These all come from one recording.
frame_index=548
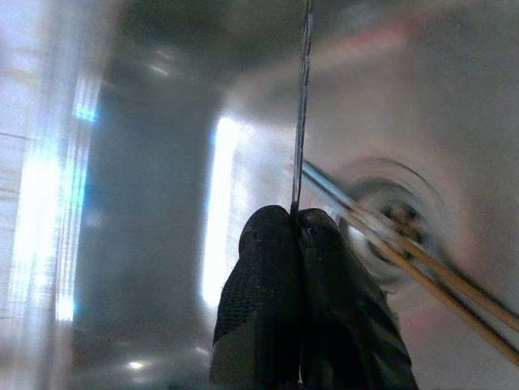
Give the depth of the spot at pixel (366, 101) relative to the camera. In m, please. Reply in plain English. The spot at pixel (366, 101) has a depth from the camera of 0.259 m.
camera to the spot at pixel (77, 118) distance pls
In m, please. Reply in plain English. In this image, the depth of the spot at pixel (77, 118) is roughly 0.323 m.
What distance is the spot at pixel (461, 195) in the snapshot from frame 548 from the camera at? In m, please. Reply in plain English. From the lens, the spot at pixel (461, 195) in the snapshot from frame 548 is about 0.209 m away.
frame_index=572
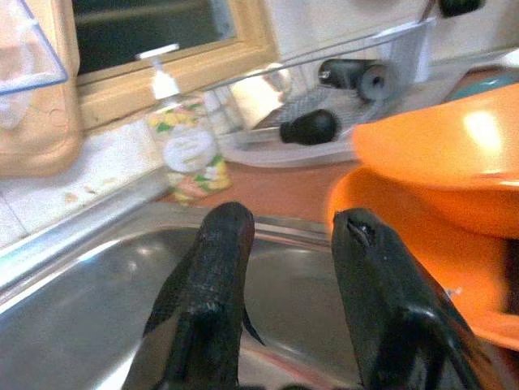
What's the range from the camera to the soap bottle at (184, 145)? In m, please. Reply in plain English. The z-distance from the camera to the soap bottle at (184, 145) is 0.394 m.
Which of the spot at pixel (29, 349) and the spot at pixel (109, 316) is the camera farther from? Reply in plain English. Of the two, the spot at pixel (29, 349) and the spot at pixel (109, 316), the farther is the spot at pixel (109, 316).
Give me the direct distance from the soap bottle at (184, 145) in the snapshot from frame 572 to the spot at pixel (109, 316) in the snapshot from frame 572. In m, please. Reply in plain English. The actual distance between the soap bottle at (184, 145) in the snapshot from frame 572 and the spot at pixel (109, 316) in the snapshot from frame 572 is close to 0.211 m.
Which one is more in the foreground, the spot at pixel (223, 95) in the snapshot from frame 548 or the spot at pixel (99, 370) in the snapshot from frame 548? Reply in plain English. Weighing the spot at pixel (223, 95) in the snapshot from frame 548 against the spot at pixel (99, 370) in the snapshot from frame 548 for camera distance, the nearer is the spot at pixel (99, 370) in the snapshot from frame 548.
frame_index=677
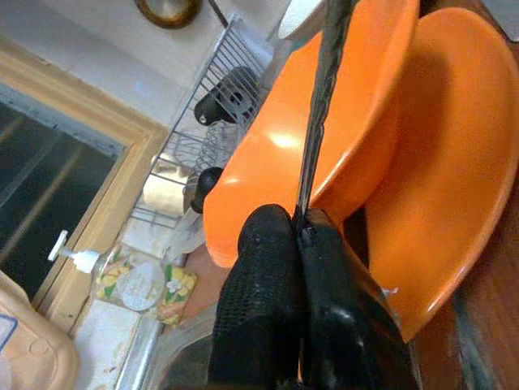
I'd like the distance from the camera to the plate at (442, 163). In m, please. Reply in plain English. The camera is separated from the plate at (442, 163) by 0.155 m.
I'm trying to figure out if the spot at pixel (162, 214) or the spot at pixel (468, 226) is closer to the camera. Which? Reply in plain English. From the camera's viewpoint, the closer of the spot at pixel (162, 214) and the spot at pixel (468, 226) is the spot at pixel (468, 226).
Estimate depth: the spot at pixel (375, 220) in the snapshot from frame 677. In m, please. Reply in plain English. The spot at pixel (375, 220) in the snapshot from frame 677 has a depth from the camera of 0.180 m.
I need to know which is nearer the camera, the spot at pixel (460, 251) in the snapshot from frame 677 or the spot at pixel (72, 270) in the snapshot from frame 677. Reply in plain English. Measured from the camera, the closer of the spot at pixel (460, 251) in the snapshot from frame 677 and the spot at pixel (72, 270) in the snapshot from frame 677 is the spot at pixel (460, 251) in the snapshot from frame 677.
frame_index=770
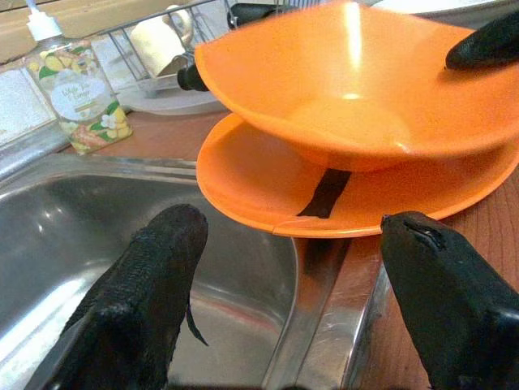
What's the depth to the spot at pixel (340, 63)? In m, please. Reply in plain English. The spot at pixel (340, 63) appears at a camera distance of 0.270 m.
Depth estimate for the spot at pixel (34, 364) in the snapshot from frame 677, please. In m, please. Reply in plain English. Looking through the camera, the spot at pixel (34, 364) in the snapshot from frame 677 is about 0.420 m away.
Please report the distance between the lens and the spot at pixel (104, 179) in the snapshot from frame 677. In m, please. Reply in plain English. Relative to the camera, the spot at pixel (104, 179) in the snapshot from frame 677 sits at a depth of 0.697 m.
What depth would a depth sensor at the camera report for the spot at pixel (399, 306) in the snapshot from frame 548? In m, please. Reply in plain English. The spot at pixel (399, 306) in the snapshot from frame 548 lies at roughly 0.233 m from the camera.
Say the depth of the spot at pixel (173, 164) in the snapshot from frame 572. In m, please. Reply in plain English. The range from the camera to the spot at pixel (173, 164) in the snapshot from frame 572 is 0.397 m.
